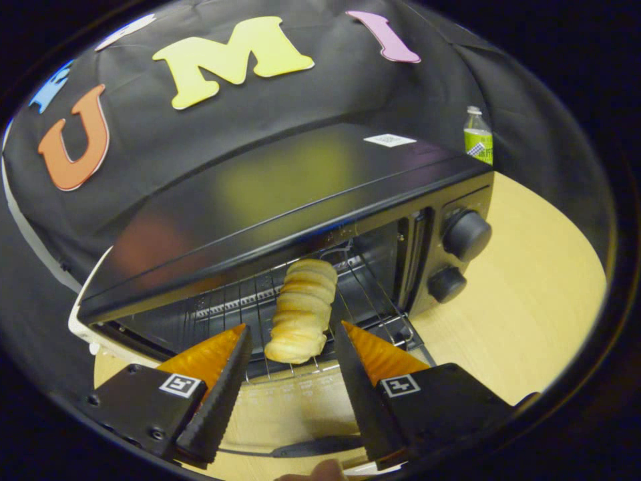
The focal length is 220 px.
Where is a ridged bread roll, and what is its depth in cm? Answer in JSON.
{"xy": [300, 316], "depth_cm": 14.3}
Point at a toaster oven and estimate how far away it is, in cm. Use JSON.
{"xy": [291, 220], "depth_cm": 9.0}
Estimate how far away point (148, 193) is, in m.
0.394
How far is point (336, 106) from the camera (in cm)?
39.1
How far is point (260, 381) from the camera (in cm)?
18.4
